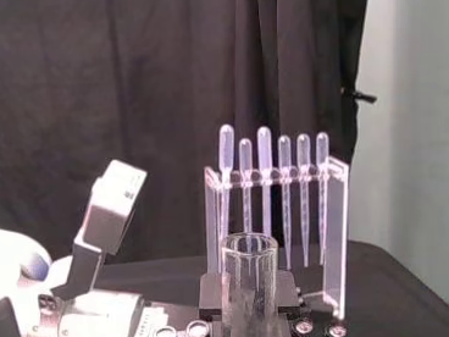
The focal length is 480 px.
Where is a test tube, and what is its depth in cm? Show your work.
Pixel: (250, 254)
Endpoints: (222, 310), (276, 309)
Span in pixels = √((276 − 222)² + (310 − 309)²) = 54 px
Real span ≈ 1.6 cm
Distance = focal length × real span ÷ span in pixels = 480 × 1.6 ÷ 54 = 14.2 cm
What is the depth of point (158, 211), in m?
1.258
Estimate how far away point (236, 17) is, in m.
1.025
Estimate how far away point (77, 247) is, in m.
0.297
